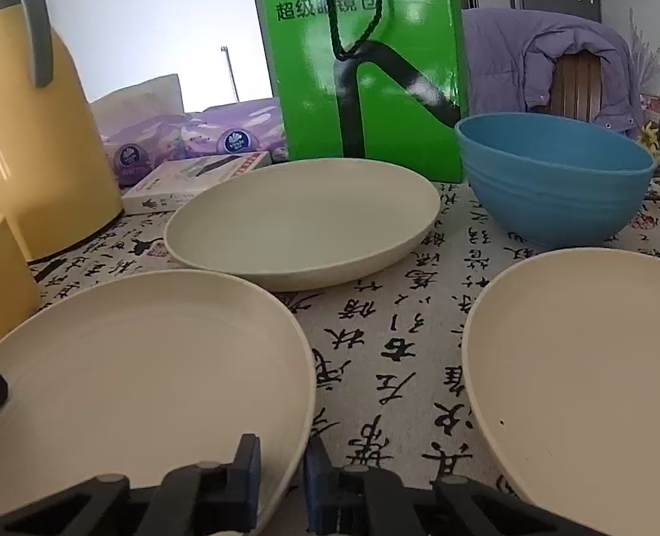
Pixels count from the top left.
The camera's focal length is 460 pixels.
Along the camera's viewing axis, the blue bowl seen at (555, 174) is 234mm out.
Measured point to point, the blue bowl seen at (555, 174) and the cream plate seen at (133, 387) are 248mm apart.
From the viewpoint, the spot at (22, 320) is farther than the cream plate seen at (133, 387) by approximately 92mm.
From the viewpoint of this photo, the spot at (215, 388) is 181mm away.
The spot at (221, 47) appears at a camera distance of 2475mm.
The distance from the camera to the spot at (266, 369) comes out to 176mm.
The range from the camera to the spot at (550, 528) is 62mm.
